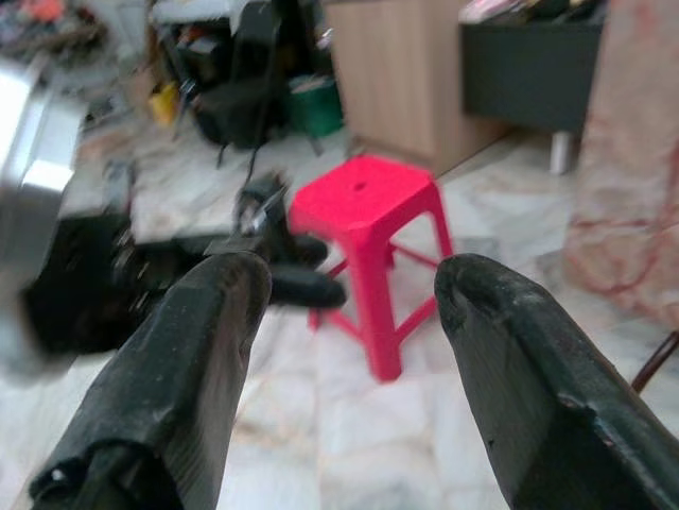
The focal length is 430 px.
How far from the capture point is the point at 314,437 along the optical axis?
3.041 ft

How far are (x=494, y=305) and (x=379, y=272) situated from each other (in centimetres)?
80.0

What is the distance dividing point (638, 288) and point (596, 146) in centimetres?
26.8

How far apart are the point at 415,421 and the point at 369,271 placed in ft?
1.131

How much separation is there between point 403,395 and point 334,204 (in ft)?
1.506

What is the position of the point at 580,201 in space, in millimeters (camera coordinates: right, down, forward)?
(435, -87, 769)

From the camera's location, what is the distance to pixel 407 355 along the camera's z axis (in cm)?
104.8

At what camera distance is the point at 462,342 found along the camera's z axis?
8.6cm

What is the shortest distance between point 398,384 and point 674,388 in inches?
22.06

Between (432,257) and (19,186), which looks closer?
(19,186)

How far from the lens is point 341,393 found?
998 millimetres

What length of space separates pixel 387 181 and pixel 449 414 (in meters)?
0.521

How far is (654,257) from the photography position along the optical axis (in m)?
0.710

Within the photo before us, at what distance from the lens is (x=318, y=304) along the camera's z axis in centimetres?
17.7

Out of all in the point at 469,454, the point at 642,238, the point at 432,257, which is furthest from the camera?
the point at 432,257

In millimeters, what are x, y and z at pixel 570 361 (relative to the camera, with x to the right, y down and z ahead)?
(33, 16, 60)

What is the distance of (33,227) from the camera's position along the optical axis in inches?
4.02

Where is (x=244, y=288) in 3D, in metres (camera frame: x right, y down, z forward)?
(-0.019, 0.008, 0.083)

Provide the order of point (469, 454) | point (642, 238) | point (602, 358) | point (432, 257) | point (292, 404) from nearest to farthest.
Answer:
point (602, 358) → point (642, 238) → point (469, 454) → point (292, 404) → point (432, 257)

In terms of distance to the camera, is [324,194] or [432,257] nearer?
[324,194]

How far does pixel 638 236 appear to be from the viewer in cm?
71.4

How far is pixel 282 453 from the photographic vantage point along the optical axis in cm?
91.2

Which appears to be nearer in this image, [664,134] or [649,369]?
[664,134]
